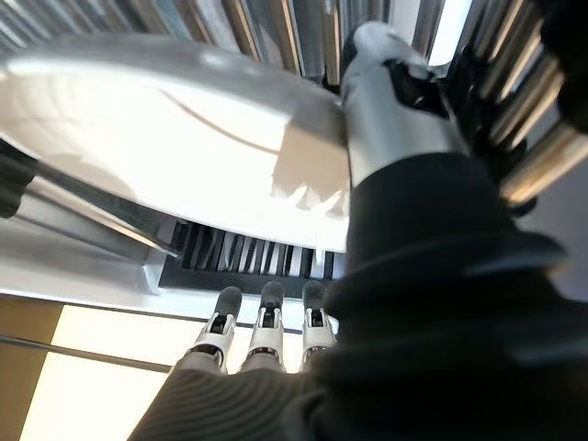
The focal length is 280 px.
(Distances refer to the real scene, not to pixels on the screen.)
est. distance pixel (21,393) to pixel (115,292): 284 mm
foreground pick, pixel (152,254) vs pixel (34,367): pixel (152,254)
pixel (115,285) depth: 239 mm
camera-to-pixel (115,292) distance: 241 mm
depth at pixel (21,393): 360 mm
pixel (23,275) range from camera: 176 mm
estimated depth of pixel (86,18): 100 mm
